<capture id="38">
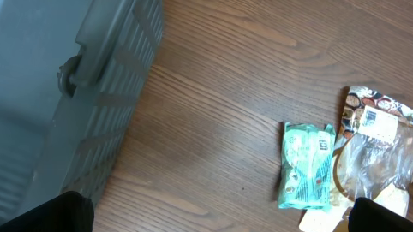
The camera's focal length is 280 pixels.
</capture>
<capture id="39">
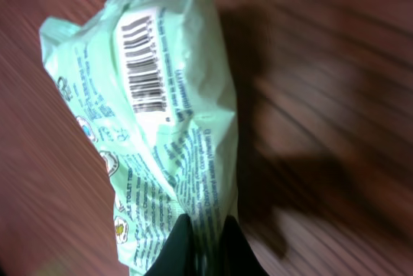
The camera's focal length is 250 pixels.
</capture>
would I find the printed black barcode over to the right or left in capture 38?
Right.
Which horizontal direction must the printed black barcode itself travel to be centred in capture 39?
Right.
